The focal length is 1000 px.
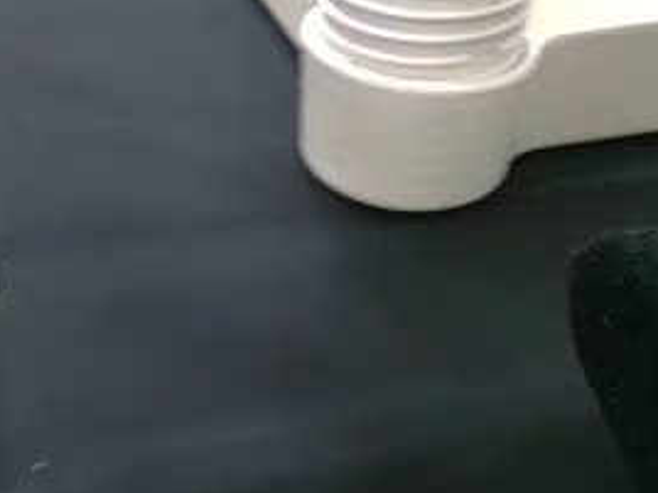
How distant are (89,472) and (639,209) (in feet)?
0.488

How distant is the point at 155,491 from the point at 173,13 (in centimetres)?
19.9

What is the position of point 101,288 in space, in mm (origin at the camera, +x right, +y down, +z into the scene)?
(-51, 10, 217)

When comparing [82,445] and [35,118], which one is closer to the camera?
[82,445]

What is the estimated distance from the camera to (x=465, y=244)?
0.780 ft

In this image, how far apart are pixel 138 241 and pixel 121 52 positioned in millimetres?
99

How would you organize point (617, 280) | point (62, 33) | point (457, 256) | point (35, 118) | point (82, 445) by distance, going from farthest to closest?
point (62, 33)
point (35, 118)
point (457, 256)
point (82, 445)
point (617, 280)

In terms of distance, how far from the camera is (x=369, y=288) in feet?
0.733

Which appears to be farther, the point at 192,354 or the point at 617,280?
the point at 192,354

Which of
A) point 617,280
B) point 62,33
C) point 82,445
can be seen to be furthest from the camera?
point 62,33

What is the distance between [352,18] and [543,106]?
63 millimetres

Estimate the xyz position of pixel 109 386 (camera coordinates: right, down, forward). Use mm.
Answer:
(-44, 28, 195)

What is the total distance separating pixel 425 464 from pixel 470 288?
0.049 meters

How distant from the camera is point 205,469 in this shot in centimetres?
18.3

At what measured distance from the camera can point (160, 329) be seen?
208mm

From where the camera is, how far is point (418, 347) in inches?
8.31

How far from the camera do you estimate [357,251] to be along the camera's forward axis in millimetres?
233

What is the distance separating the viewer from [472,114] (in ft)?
0.740

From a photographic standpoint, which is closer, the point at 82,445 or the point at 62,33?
the point at 82,445

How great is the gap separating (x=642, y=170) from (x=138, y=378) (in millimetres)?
145

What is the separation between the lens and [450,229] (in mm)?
241

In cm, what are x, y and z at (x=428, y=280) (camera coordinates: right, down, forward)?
(2.2, 0.8, 22.7)

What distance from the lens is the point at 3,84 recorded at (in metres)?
0.286
